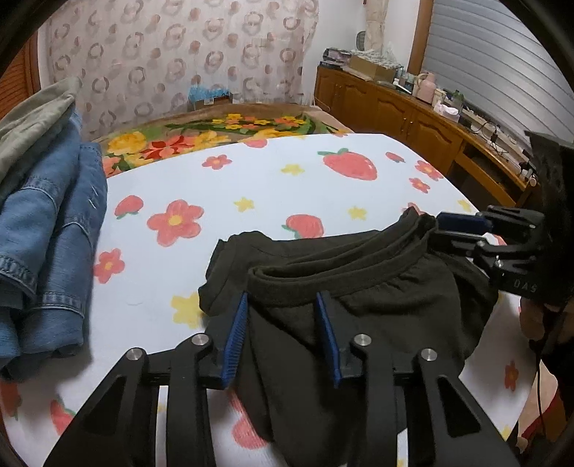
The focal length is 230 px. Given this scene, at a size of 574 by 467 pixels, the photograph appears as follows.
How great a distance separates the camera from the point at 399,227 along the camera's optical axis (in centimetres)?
16.9

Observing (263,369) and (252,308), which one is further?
(252,308)

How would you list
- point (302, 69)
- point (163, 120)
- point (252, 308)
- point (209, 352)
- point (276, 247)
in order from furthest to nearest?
point (302, 69) > point (163, 120) > point (276, 247) > point (252, 308) > point (209, 352)

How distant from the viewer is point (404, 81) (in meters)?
1.267

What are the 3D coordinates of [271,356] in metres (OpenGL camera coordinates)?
(-0.008, -0.062, -0.102)

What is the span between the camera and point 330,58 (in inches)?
60.44

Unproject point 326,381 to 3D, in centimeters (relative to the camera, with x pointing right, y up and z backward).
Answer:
(2.1, -7.5, -9.6)

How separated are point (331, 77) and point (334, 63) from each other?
0.138 meters

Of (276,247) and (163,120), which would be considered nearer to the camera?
(276,247)

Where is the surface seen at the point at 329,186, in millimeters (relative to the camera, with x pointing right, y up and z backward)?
(45, 50, -235)

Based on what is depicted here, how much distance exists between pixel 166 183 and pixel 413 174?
327 millimetres

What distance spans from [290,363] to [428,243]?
14.8cm

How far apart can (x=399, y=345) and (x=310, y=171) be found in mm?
199

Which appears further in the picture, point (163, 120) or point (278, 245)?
point (163, 120)

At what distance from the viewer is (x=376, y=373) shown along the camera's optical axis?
55 mm

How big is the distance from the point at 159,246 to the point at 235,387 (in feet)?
0.391

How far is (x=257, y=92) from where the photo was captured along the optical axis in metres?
1.645

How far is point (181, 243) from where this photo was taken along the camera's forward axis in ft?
0.535

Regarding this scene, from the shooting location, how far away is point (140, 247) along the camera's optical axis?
155 millimetres

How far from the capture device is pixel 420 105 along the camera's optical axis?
1.031 metres

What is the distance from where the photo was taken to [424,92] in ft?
3.678

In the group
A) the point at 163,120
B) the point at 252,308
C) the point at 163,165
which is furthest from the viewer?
the point at 163,120

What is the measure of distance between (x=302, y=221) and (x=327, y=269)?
2.67 inches
